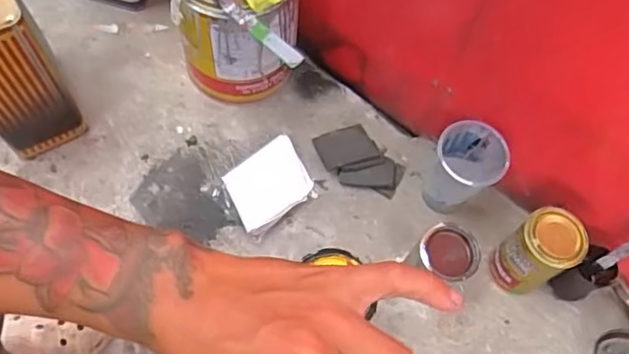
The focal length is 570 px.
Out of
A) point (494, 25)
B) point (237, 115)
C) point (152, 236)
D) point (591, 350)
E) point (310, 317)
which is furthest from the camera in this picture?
point (237, 115)

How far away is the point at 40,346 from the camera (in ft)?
2.06

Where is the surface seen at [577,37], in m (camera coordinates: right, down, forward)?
(0.270, -0.143, 0.590)

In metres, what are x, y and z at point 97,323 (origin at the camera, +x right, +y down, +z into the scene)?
(-0.100, 0.067, 0.265)

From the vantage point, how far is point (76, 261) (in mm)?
259

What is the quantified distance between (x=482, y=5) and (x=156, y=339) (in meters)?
0.52

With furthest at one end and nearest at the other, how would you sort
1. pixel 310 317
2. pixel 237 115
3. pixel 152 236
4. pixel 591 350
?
pixel 237 115 > pixel 591 350 > pixel 152 236 > pixel 310 317

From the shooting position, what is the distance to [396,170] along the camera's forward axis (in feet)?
2.67

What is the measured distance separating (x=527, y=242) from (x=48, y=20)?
76.0cm

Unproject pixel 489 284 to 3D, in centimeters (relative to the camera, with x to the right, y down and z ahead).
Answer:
(23.3, 14.3, 76.6)

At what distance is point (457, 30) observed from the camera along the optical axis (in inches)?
27.10

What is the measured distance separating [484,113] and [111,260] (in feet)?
1.88

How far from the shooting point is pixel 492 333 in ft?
2.41

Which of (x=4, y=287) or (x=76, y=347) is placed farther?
(x=76, y=347)

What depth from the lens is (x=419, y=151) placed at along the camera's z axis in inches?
33.30

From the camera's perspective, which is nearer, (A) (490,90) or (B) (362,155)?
(A) (490,90)

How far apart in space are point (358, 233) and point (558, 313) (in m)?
0.28

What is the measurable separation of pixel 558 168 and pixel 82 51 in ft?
2.28

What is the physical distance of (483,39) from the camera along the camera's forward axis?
657 millimetres

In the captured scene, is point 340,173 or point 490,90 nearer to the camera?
point 490,90

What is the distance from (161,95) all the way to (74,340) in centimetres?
36.3

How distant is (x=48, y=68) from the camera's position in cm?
67.6

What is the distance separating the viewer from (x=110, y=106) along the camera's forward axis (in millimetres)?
825
